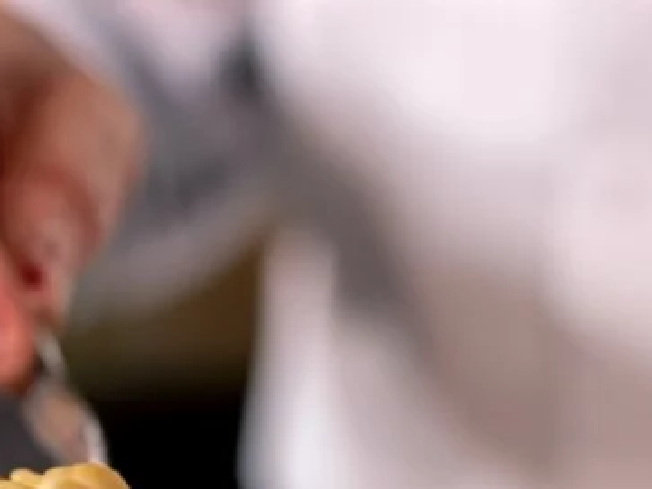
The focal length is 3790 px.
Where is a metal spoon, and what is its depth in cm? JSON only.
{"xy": [60, 410], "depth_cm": 76.8}
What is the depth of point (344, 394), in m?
1.05
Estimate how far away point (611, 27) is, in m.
0.94
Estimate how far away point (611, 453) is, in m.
0.96
